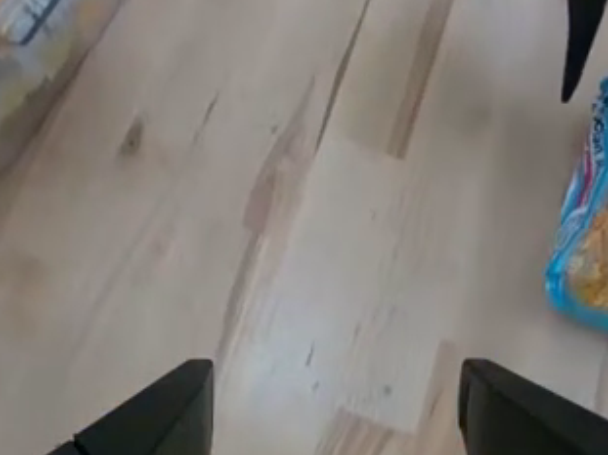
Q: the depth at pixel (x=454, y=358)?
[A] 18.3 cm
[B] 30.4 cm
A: [B] 30.4 cm
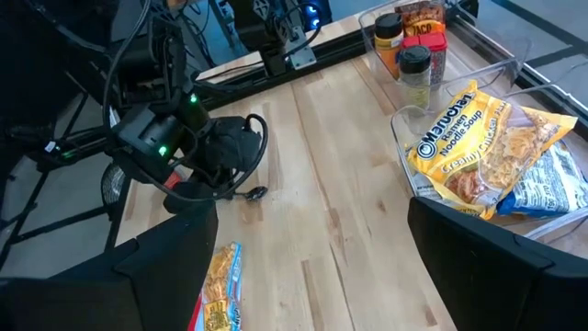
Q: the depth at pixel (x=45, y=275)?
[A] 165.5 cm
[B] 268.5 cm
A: [A] 165.5 cm
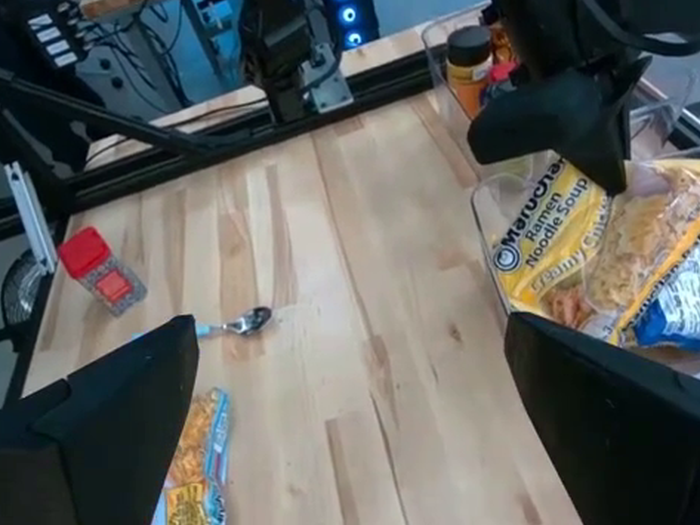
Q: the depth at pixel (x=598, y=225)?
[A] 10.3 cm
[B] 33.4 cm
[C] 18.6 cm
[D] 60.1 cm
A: [B] 33.4 cm
